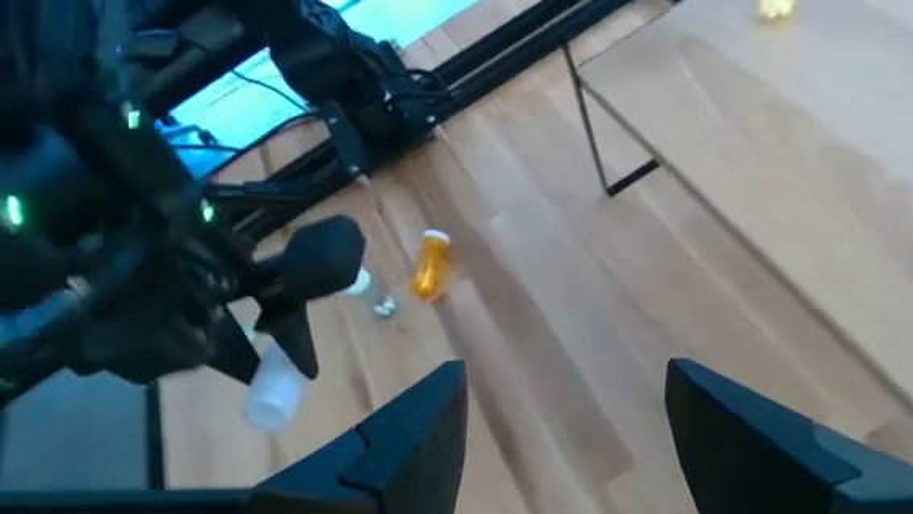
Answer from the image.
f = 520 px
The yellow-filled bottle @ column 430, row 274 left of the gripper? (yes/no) yes
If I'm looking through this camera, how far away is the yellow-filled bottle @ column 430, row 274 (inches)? Roughly 20.1 inches.
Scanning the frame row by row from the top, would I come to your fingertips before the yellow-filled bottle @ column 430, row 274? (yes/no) No.
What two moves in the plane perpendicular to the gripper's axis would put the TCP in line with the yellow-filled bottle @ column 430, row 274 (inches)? 4.1 inches left, then 4.3 inches down.
